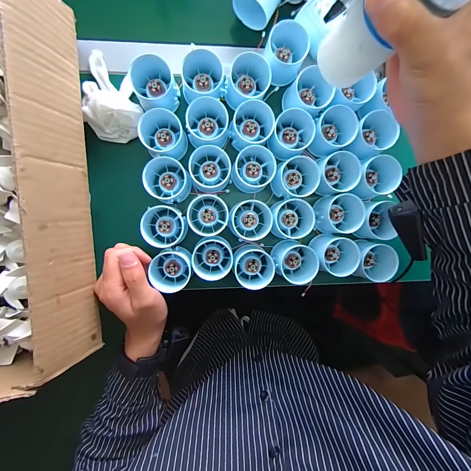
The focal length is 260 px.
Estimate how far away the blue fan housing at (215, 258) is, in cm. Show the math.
Edge pixels: (212, 236), (212, 281)
Physical span ~ 6.1 cm
Span in pixels = 281 - 236 = 45 px
Distance from the camera = focal length * physical span / span in pixels = 260 * 6.1 / 45 = 35.2 cm
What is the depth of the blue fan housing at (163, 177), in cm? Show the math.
Edge pixels: (142, 181), (191, 181)
Physical span ~ 6.4 cm
Span in pixels = 191 - 142 = 49 px
Distance from the camera = focal length * physical span / span in pixels = 260 * 6.4 / 49 = 34.0 cm
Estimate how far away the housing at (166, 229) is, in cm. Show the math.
Edge pixels: (139, 226), (188, 226)
Physical span ~ 6.3 cm
Span in pixels = 188 - 139 = 49 px
Distance from the camera = focal length * physical span / span in pixels = 260 * 6.3 / 49 = 33.4 cm
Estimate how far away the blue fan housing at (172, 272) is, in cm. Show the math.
Edge pixels: (170, 248), (170, 293)
Physical span ~ 6.0 cm
Span in pixels = 293 - 248 = 45 px
Distance from the camera = focal length * physical span / span in pixels = 260 * 6.0 / 45 = 34.7 cm
